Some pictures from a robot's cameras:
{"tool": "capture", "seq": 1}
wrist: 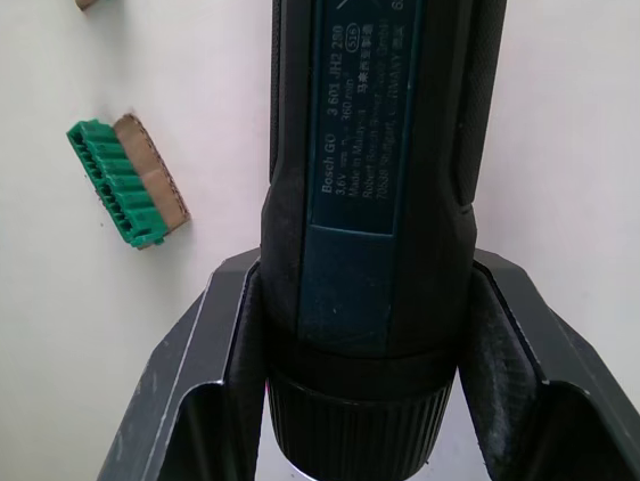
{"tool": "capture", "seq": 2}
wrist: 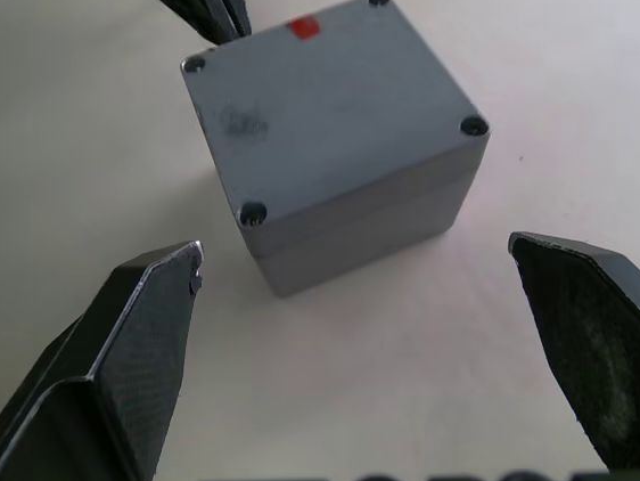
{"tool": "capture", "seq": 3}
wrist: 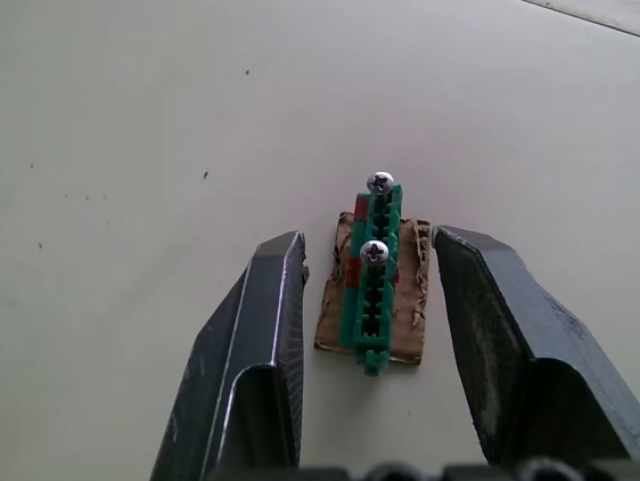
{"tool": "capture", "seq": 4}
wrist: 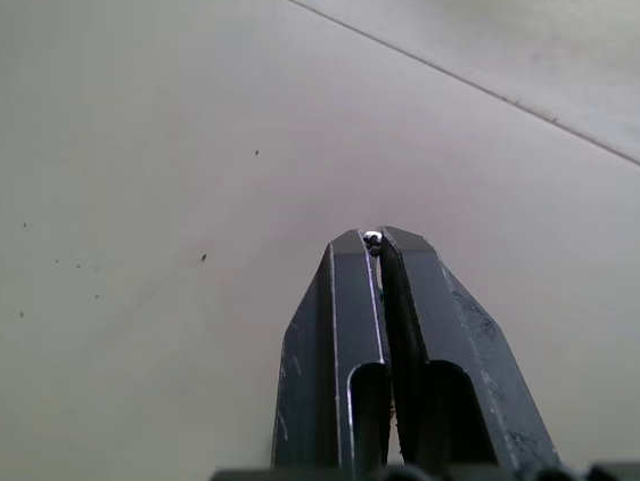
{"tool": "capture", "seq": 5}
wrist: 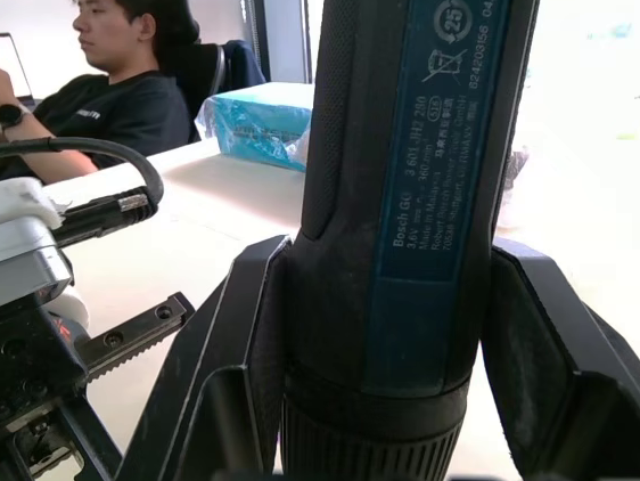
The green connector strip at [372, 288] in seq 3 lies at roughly 3.8 in from the camera.
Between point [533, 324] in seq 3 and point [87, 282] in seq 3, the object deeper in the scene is point [87, 282] in seq 3.
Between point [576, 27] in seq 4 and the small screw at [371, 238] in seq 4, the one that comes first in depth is the small screw at [371, 238] in seq 4.
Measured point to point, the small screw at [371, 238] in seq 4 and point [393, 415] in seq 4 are 1.3 in apart.
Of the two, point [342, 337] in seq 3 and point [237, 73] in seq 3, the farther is point [237, 73] in seq 3.
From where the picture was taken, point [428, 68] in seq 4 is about 7.1 in away.
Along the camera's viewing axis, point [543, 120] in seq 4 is 6.4 in out.
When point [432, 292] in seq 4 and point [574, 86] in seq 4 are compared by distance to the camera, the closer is point [432, 292] in seq 4.
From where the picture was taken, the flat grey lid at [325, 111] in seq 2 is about 5.0 in away.
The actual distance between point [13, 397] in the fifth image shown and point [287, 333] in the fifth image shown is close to 4.0 in.
